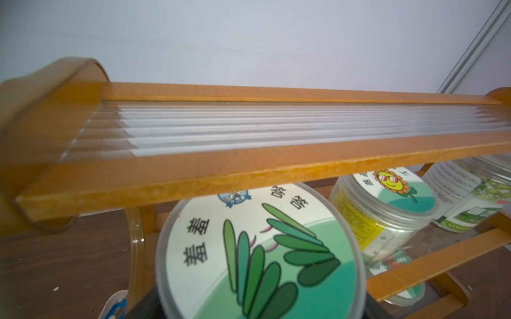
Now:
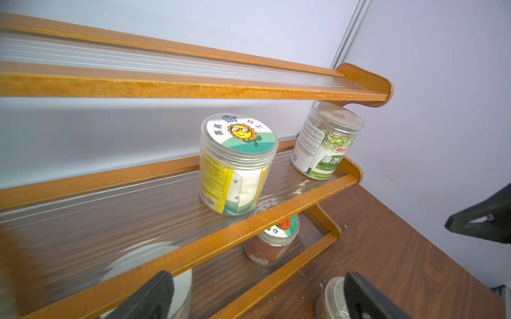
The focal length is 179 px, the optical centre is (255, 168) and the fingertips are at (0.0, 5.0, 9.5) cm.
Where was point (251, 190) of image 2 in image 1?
[394, 247]
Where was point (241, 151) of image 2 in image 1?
[401, 208]
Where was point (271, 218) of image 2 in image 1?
[407, 280]
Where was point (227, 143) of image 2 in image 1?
[383, 197]
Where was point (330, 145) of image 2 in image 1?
[488, 195]
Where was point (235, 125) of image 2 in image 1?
[379, 172]
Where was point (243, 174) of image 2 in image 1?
[397, 233]
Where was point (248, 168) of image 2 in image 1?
[405, 227]
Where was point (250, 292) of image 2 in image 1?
out of view
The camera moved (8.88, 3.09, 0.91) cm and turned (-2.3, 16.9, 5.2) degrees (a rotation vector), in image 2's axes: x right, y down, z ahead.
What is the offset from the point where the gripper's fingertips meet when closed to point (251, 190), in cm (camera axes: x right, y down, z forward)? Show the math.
Match in image 1: (394, 247)
Lens distortion: small
With the camera's turn undone = (394, 247) rotated by (2.3, -16.9, -5.2) degrees = (327, 218)
Parallax in x = 327 - 251 = 76 px
Pixels from centre = 327 - 255 = 72 px
Depth = (focal length * move right - pixels from centre * move ahead) / parallax = (179 * 8.88 - 72 * 0.91) / 76 = (1589.52 - 65.52) / 76 = 1524 / 76 = 20.1 cm
Right of the camera: about -0.4 cm
Down from the camera: about 2.2 cm
From the fingertips = (right, down, depth) - fingertips = (-0.4, 2.2, 20.1) - (0.0, 5.0, 9.5) = (-0.4, -2.8, 10.6) cm
Between the fingers? no
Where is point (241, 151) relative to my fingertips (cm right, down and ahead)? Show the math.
Match in image 1: (401, 208)
Lens distortion: small
With the camera's turn undone = (401, 208) rotated by (2.3, -16.9, -5.2) degrees = (330, 186)
Parallax in x = 330 - 241 = 89 px
Pixels from centre = 330 - 255 = 75 px
Depth = (focal length * move right - pixels from centre * move ahead) / parallax = (179 * 8.88 - 75 * 0.91) / 89 = (1589.52 - 68.25) / 89 = 1521.27 / 89 = 17.1 cm
Right of the camera = (x - centre x) * depth / focal length = (241 - 255) * 17.1 / 179 = -1.3 cm
Down from the camera = (y - centre y) * depth / focal length = (151 - 168) * 17.1 / 179 = -1.6 cm
From the fingertips = (right, down, depth) - fingertips = (-1.3, -1.6, 17.1) - (0.0, 5.0, 9.5) = (-1.3, -6.6, 7.6) cm
Between the fingers? no
